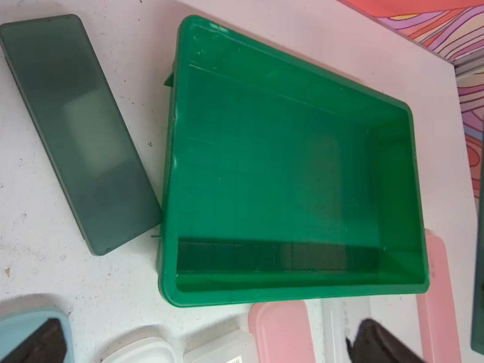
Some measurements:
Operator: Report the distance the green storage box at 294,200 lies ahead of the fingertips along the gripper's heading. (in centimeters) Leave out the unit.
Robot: 26.2
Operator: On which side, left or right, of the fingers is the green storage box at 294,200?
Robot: right
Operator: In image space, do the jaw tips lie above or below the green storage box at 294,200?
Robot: below
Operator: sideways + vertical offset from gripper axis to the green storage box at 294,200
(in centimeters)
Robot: 11.1 to the right, then 12.1 down
